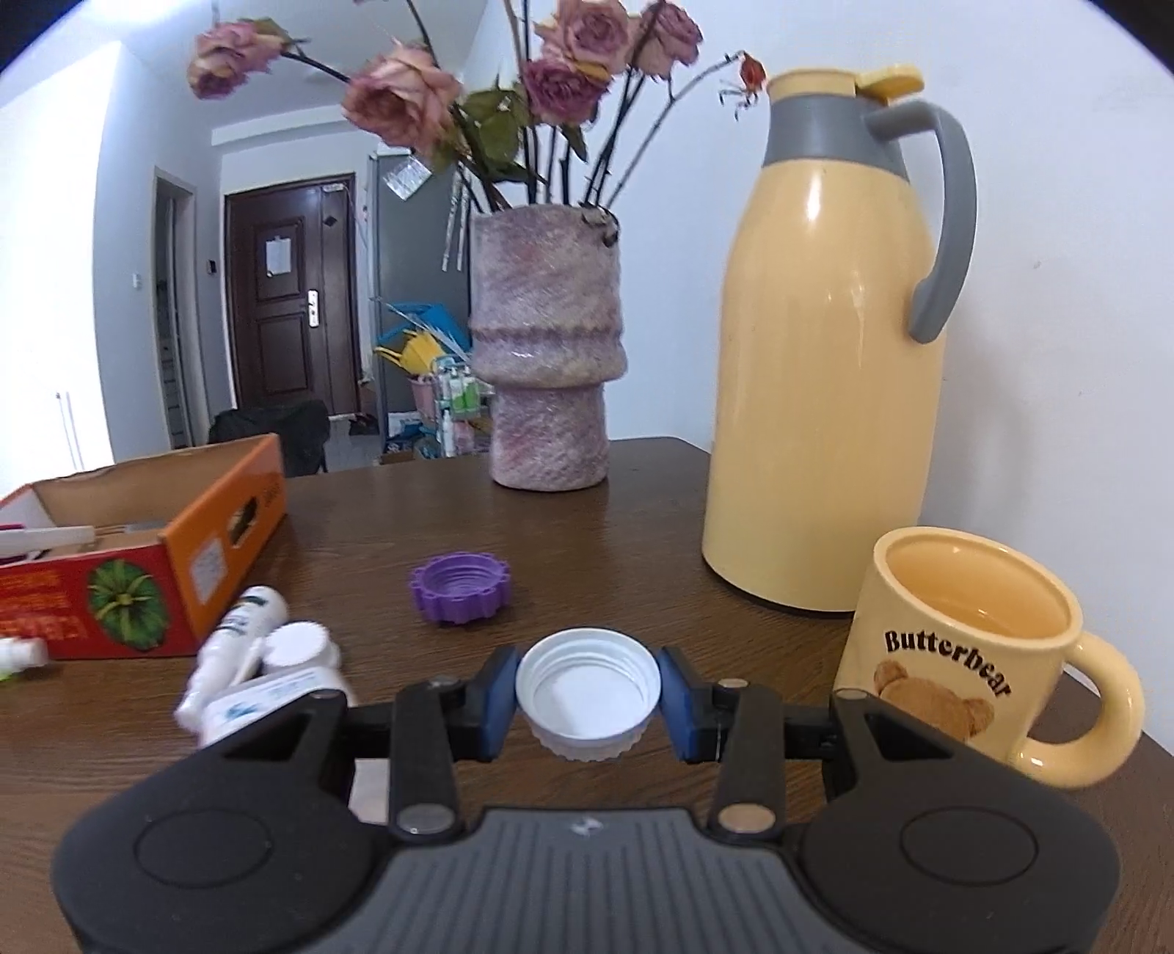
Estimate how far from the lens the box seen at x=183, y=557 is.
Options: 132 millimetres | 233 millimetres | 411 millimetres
233 millimetres
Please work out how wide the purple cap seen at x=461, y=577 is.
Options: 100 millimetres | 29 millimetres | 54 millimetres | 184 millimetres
54 millimetres
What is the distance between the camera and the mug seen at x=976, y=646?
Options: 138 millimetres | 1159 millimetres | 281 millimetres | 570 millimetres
138 millimetres
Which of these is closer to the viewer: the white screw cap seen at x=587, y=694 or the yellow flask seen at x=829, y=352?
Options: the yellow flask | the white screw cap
the white screw cap
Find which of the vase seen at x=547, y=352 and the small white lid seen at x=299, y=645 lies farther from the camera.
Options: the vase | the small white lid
the vase
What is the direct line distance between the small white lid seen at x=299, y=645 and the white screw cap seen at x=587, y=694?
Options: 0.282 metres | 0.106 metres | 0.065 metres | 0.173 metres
0.173 metres
